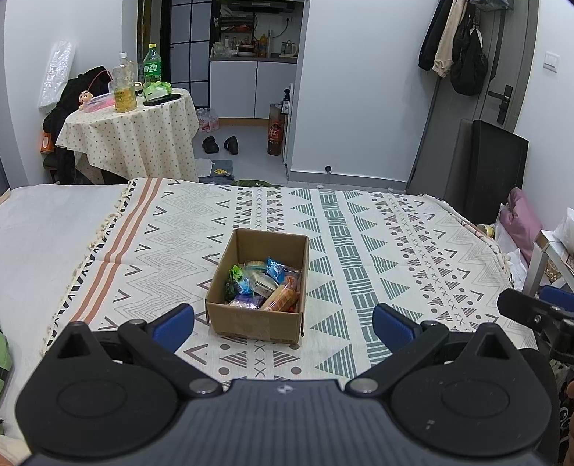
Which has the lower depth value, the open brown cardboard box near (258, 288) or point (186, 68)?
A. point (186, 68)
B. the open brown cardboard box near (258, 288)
B
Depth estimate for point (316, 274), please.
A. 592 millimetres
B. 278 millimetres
A
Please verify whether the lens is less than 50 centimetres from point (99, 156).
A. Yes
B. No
B
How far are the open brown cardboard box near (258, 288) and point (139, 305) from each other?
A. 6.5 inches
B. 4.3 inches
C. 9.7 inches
C
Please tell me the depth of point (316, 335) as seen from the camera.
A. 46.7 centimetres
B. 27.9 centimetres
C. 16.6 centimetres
A
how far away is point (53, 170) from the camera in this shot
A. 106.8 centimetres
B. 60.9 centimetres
A
